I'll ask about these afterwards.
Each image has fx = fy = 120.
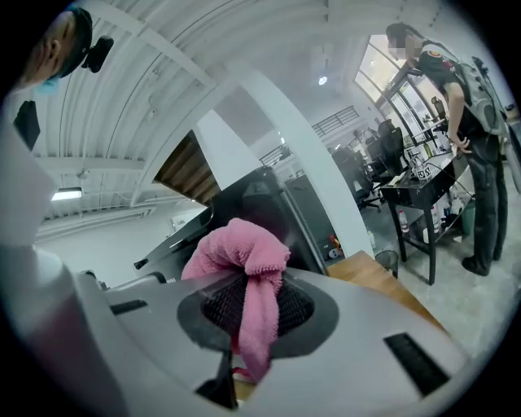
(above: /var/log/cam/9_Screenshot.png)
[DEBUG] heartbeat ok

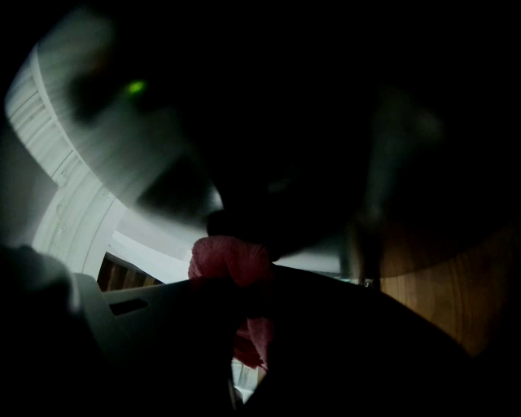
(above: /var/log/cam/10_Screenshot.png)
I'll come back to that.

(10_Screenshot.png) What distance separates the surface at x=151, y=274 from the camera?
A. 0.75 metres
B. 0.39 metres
A
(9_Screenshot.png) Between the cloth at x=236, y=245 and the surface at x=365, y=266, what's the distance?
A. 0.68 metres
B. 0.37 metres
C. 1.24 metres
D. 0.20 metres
A
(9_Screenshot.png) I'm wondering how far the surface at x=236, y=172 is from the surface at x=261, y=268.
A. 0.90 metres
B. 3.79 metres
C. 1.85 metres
C
